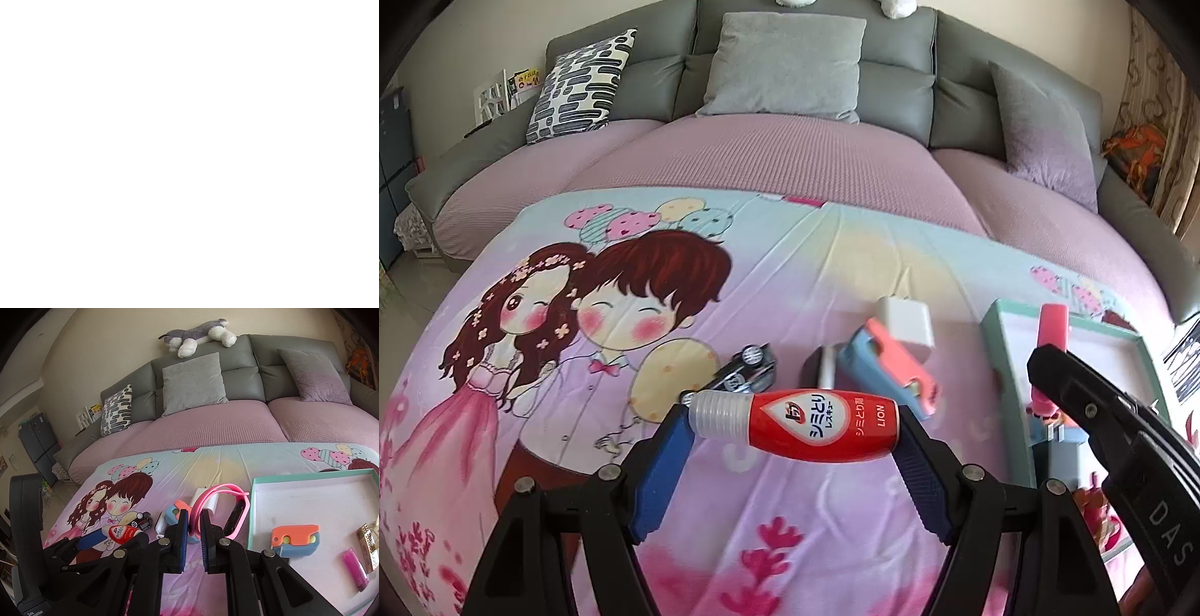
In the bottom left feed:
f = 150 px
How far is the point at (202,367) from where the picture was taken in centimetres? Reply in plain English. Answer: The camera is 70.0 centimeters from the point at (202,367).
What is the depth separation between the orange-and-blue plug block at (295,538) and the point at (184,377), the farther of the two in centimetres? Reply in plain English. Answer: The point at (184,377) sits 60.4 centimeters further back.
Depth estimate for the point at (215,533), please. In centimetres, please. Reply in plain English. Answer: It's roughly 9.0 centimeters from the lens.
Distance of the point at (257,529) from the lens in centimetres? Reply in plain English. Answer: 18.7 centimeters.
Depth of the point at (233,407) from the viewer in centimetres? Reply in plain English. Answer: It's about 62.5 centimeters away.
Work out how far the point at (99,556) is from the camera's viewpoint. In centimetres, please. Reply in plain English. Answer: 21.9 centimeters, roughly.
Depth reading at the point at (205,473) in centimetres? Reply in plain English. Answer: Roughly 31.8 centimeters from the viewpoint.
